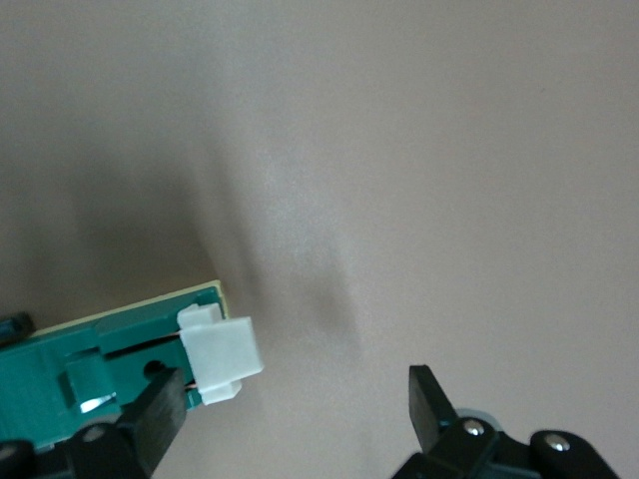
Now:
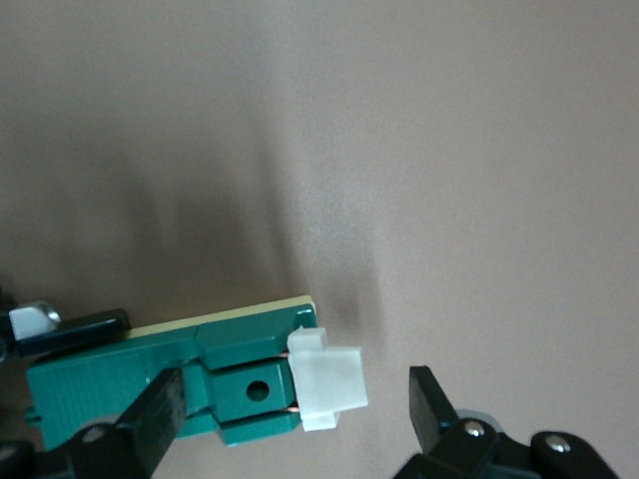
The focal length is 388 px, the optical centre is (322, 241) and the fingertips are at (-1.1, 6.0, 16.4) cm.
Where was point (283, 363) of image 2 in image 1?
[178, 341]
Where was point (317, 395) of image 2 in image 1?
[211, 367]
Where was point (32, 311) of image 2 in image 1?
out of view
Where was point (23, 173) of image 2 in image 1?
out of view
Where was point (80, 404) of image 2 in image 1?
out of view
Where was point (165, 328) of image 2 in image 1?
[68, 325]
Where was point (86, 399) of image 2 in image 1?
out of view
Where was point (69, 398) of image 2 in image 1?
out of view
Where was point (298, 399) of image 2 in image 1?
[194, 374]
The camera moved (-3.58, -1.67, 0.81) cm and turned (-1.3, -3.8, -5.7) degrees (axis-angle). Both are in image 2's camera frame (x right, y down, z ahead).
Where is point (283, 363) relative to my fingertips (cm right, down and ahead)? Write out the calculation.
In image 1: (178, 341)
Lens distortion: small
With the camera's turn undone = (178, 341) rotated by (1.3, 3.8, 5.7) degrees = (199, 316)
Disparity in x = 199 - 283 = -84 px
Pixels from centre = 199 - 322 = -123 px
Depth = (focal length * move right - pixels from centre * move ahead) / disparity = (388 * (-3.58) - (-123) * 0.81) / (-84) = (-1389.04 - (-99.63)) / (-84) = -1289.41 / (-84) = 15.4 cm
Right of the camera = (x - centre x) * depth / focal length = (283 - 322) * 15.4 / 388 = -1.5 cm
Down from the camera = (y - centre y) * depth / focal length = (363 - 241) * 15.4 / 388 = 4.8 cm
From the fingertips = (right, down, depth) - fingertips = (-1.5, 4.8, 15.4) - (-1.1, 6.0, 16.4) = (-0.4, -1.2, -1.0) cm
Between the fingers? maybe
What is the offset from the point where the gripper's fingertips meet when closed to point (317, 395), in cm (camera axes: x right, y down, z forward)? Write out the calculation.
In image 1: (211, 367)
Lens distortion: small
With the camera's turn undone = (211, 367) rotated by (1.3, 3.8, 5.7) degrees = (228, 345)
Disparity in x = 228 - 317 = -89 px
Pixels from centre = 228 - 322 = -94 px
Depth = (focal length * move right - pixels from centre * move ahead) / disparity = (388 * (-3.58) - (-94) * 0.81) / (-89) = (-1389.04 - (-76.14)) / (-89) = -1312.9 / (-89) = 14.8 cm
Right of the camera = (x - centre x) * depth / focal length = (317 - 322) * 14.8 / 388 = -0.2 cm
Down from the camera = (y - centre y) * depth / focal length = (395 - 241) * 14.8 / 388 = 5.9 cm
From the fingertips = (right, down, depth) - fingertips = (-0.2, 5.9, 14.8) - (-1.1, 6.0, 16.4) = (0.9, -0.1, -1.6) cm
Between the fingers? yes
